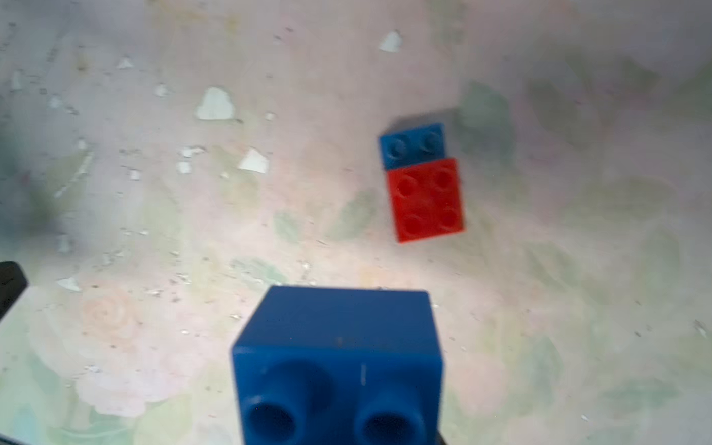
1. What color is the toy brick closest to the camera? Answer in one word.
Blue
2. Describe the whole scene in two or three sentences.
A large blue toy brick with studs is close to the camera at the bottom of the view. Beyond it, a red brick and a blue brick sit next to each other on a pale surface with a faded floral and leaf pattern. Small white flecks or worn patches are scattered over the surface, mostly on the left.
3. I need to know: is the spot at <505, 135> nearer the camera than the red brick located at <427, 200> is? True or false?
false
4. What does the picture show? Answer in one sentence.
The picture shows blue and red toy building bricks seen from above over a pale, floral-patterned surface.
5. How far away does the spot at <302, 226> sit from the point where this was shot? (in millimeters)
199 mm
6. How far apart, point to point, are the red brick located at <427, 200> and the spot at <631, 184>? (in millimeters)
122 mm
